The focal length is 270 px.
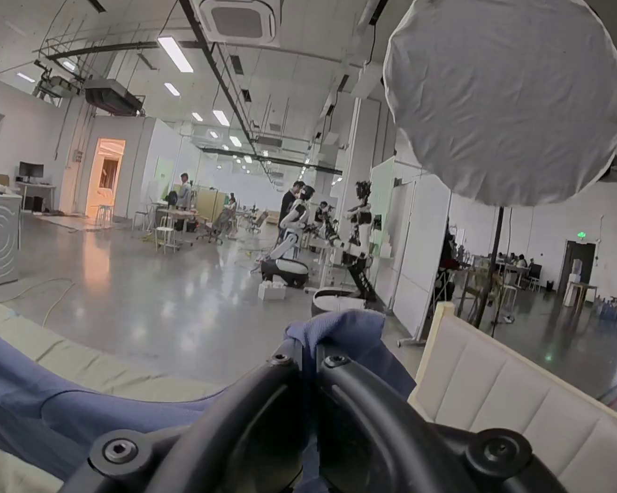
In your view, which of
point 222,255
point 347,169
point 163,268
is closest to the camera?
point 163,268

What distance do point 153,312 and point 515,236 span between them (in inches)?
359.05

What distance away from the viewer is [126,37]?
153.31 inches

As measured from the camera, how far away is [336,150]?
6989mm

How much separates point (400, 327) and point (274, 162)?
5391 millimetres

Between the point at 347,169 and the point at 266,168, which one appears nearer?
the point at 347,169

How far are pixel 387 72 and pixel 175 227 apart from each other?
19.427 ft

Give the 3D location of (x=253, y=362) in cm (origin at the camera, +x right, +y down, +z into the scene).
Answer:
(-40.5, 86.4, 184.0)

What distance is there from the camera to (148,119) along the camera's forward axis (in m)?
5.68

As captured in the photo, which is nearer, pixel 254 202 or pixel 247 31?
pixel 247 31

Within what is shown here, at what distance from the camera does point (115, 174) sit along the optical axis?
580.5cm

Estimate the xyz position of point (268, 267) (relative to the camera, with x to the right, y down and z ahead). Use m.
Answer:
(-0.578, 0.302, 3.792)

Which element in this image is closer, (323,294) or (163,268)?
(323,294)

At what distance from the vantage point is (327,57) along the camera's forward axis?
5.25 metres

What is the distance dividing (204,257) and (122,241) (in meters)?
1.77

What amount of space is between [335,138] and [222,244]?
4053 mm

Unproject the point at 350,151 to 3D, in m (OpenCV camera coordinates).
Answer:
(0.958, -2.142, 5.716)

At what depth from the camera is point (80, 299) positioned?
6.426ft

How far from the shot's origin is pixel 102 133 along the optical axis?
547.4 cm

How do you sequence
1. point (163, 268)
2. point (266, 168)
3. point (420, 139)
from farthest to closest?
1. point (266, 168)
2. point (163, 268)
3. point (420, 139)

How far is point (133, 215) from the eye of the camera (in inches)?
230.54

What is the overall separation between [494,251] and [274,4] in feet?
9.84

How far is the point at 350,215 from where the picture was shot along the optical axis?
256.5cm
